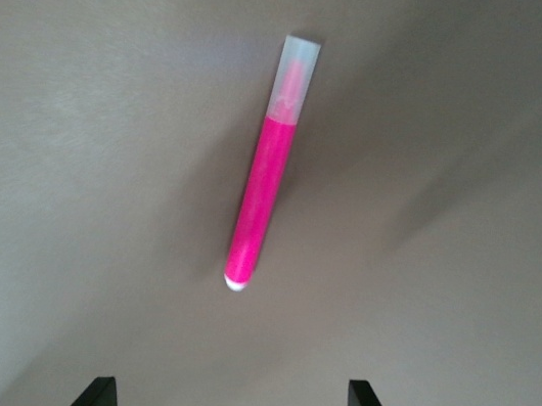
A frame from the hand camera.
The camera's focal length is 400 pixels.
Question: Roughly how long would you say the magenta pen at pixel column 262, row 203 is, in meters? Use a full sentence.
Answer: The longest side of the magenta pen at pixel column 262, row 203 is approximately 0.135 m.

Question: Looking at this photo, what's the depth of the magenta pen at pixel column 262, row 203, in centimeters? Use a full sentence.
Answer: The distance between the lens and the magenta pen at pixel column 262, row 203 is 20.7 cm.

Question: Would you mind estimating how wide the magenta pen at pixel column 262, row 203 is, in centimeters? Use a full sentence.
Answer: For the magenta pen at pixel column 262, row 203, the width is 1.7 cm.

